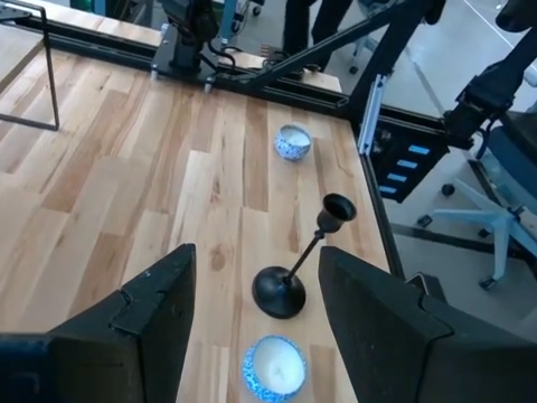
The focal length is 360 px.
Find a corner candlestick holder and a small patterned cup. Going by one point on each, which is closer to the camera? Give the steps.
Corner candlestick holder: at (276, 289), depth ~ 43.9 cm
Small patterned cup: at (274, 359), depth ~ 37.5 cm
Depths: 37.5 < 43.9
Closer to the camera: small patterned cup
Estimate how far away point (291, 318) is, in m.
0.441
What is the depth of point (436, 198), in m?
2.238
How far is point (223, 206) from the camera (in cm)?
53.6
